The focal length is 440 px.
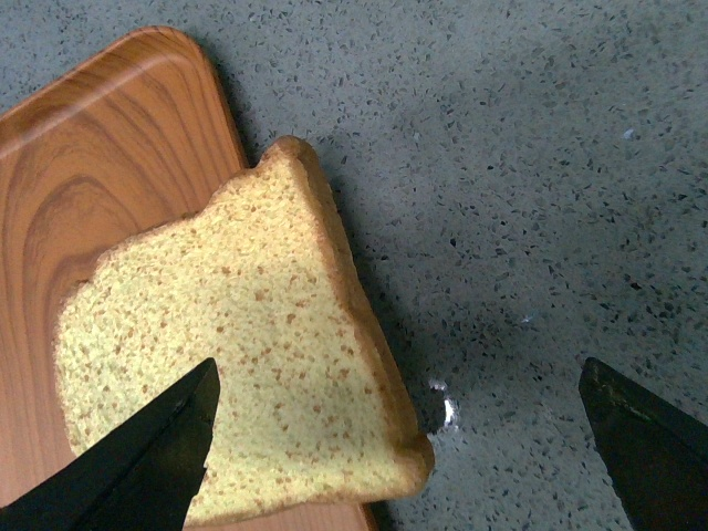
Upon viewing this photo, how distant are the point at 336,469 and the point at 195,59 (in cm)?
16.5

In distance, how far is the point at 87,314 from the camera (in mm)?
171

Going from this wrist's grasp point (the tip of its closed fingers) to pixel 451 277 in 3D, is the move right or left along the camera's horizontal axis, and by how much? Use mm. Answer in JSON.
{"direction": "right", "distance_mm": 26}

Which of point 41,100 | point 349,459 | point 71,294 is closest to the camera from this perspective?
point 349,459

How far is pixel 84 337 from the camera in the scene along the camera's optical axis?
0.565 ft

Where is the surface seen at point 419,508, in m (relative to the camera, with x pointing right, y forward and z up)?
(0.023, 0.155, -0.084)

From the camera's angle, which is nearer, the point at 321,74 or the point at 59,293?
the point at 321,74

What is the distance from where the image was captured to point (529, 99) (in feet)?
0.493

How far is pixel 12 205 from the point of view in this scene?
0.210 metres

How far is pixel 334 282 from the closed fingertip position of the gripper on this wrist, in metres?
0.037

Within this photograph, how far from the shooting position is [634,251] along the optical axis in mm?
139

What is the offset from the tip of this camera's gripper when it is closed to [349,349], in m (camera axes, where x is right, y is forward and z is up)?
(-0.009, 0.027, 0.000)

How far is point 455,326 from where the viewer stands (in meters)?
0.153

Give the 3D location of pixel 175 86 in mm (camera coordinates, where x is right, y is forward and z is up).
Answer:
(-76, 186, 78)

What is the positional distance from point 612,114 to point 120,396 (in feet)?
0.655

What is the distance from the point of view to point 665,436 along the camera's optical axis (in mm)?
76

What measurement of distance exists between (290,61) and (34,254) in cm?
14.9

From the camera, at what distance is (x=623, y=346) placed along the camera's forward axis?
0.138m

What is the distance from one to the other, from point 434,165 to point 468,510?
0.121 meters

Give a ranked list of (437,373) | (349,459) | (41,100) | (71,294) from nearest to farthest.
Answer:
1. (349,459)
2. (437,373)
3. (71,294)
4. (41,100)

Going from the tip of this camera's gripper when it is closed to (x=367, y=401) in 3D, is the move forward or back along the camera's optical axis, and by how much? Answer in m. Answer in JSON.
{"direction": "forward", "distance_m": 0.024}

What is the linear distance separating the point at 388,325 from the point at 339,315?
0.119ft

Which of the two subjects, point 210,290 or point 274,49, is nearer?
point 210,290

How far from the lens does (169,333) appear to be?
15.4 centimetres

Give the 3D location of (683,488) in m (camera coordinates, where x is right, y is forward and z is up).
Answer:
(0.055, 0.073, -0.037)

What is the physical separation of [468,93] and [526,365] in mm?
97

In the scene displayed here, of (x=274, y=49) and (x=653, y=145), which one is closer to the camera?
(x=653, y=145)
